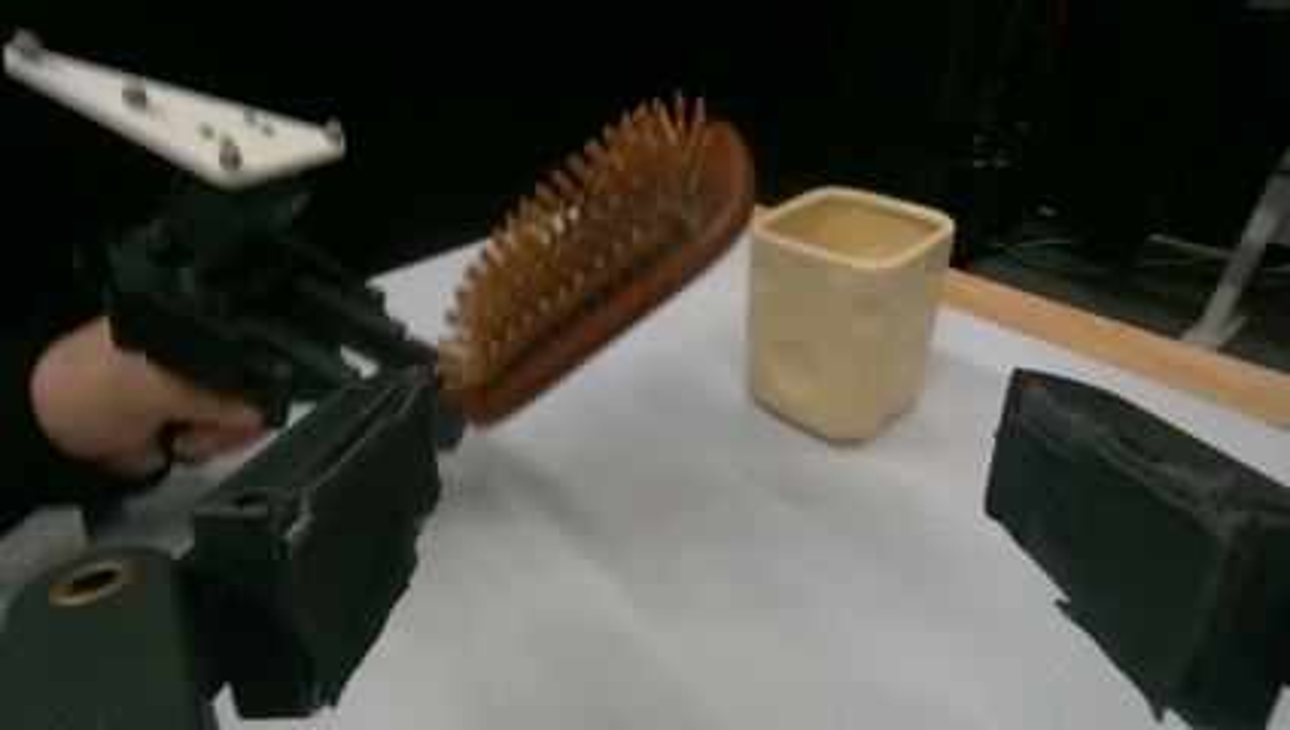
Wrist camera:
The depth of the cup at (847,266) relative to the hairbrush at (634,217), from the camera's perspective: farther.
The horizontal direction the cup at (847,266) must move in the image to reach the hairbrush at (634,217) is left.
